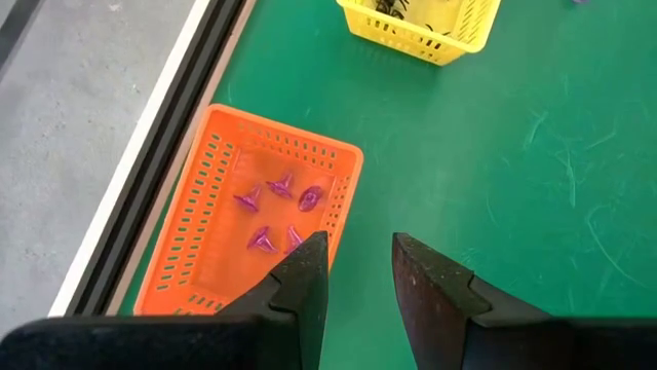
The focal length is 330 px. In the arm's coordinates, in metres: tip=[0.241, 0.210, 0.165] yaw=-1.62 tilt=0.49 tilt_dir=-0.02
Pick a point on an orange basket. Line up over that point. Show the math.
Orange basket: pixel (249, 149)
Where the gripper would land: (348, 239)
Offset right in the picture ≈ -0.081 m
Offset up in the picture ≈ 0.073 m
Picture right, in the arm's axes = (cos(yaw), sin(yaw)) = (cos(-1.62), sin(-1.62)) = (-0.049, -0.999)
Picture up, in the arm's axes = (-sin(yaw), cos(yaw)) = (0.999, -0.049)
Move = offset right × picture right + offset up × picture up = -0.081 × (-0.049, -0.999) + 0.073 × (0.999, -0.049) = (0.077, 0.077) m
Target = tip + move = (0.241, 0.210) + (0.077, 0.077) = (0.318, 0.287) m
Distance to move = √(0.077² + 0.077²) = 0.109 m
Lined up before moving (within 0.02 m)? 0.109 ≥ 0.02, so no
